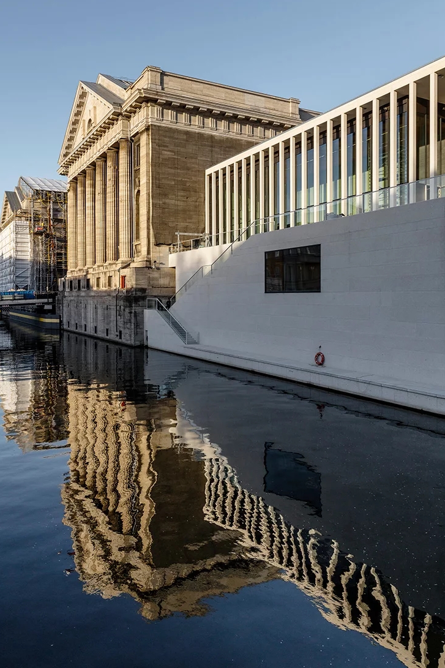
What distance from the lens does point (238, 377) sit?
2166 cm

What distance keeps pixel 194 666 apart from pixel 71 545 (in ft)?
9.75

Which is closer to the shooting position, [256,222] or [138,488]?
[138,488]

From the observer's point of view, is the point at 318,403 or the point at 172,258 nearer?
the point at 318,403

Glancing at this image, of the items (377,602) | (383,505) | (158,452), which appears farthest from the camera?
(158,452)

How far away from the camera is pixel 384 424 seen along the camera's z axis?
43.7 ft

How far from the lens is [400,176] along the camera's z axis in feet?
77.6

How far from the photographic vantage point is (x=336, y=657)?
458 centimetres

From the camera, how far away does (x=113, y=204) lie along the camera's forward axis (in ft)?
155

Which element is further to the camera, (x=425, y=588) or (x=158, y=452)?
(x=158, y=452)

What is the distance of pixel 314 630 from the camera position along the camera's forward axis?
4963mm

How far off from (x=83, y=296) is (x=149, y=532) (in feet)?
152

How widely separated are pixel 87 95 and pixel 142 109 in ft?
49.5

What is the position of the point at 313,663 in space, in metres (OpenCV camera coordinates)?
(0.80, 2.91, 4.53)

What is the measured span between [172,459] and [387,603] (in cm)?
583

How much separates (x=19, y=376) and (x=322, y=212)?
1520 cm

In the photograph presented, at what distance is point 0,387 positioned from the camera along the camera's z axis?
2018 cm

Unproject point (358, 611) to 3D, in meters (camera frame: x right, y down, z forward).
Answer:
(1.40, 2.86, 5.29)

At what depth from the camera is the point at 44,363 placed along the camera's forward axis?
1125 inches

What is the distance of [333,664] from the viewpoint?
4518 millimetres

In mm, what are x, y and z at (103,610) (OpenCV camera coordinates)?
(-1245, 2877, 5343)

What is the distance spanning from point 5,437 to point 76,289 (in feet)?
149

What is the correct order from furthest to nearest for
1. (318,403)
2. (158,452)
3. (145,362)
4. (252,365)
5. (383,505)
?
(145,362), (252,365), (318,403), (158,452), (383,505)
